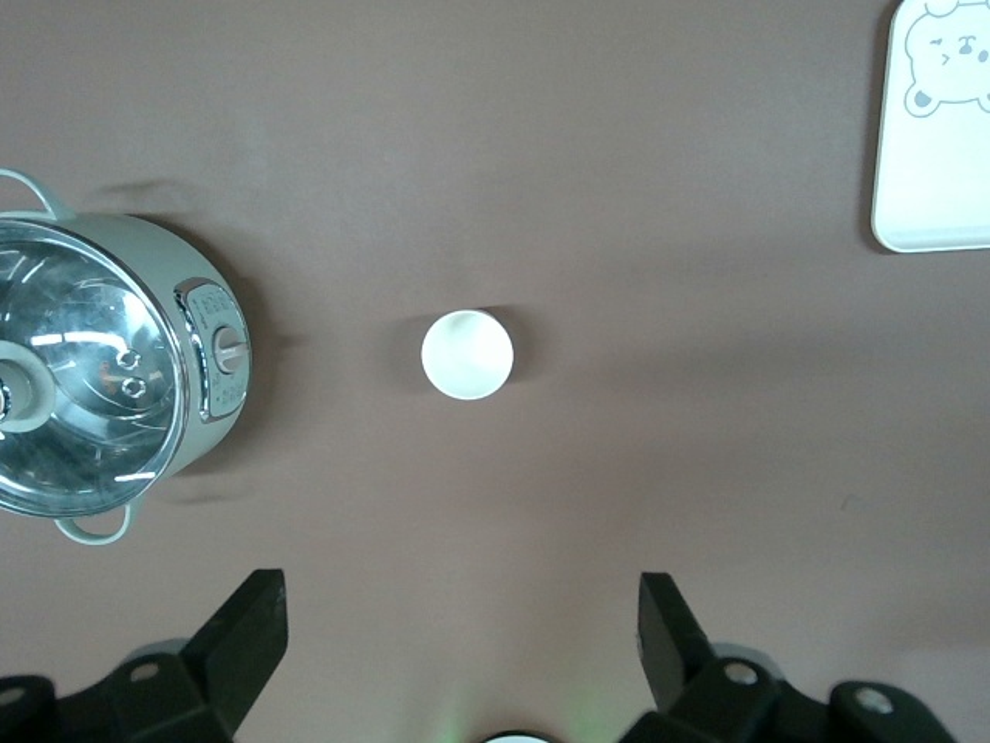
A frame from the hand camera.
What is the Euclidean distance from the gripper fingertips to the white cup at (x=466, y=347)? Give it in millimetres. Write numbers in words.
three hundred seventy-eight millimetres
